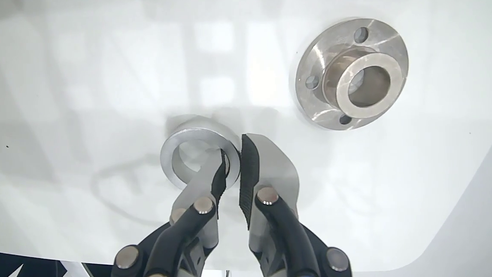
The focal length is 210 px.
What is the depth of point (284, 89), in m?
0.119
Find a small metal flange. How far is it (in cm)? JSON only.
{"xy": [351, 73], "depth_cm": 9.3}
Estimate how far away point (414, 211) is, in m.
0.159
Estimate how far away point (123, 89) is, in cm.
12.3
